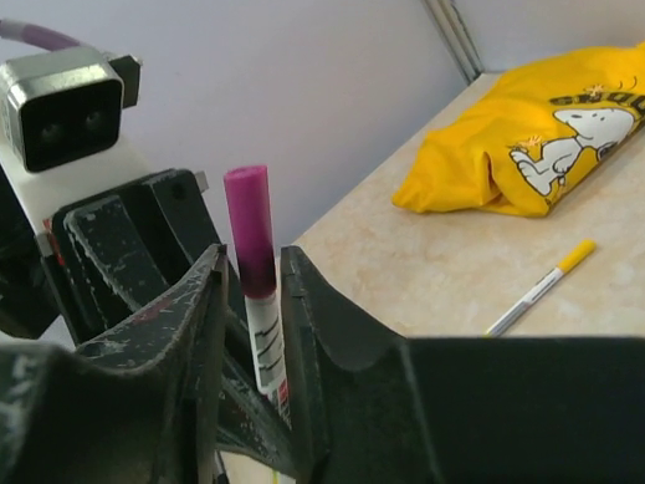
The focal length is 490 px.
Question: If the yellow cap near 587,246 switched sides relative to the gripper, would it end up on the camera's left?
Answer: yes

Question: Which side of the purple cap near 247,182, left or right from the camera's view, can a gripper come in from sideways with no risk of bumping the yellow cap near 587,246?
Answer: left

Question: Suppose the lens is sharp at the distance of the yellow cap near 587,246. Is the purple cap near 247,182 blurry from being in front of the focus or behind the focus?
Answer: in front of the focus

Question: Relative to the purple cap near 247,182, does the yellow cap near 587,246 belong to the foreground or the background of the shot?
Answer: the background

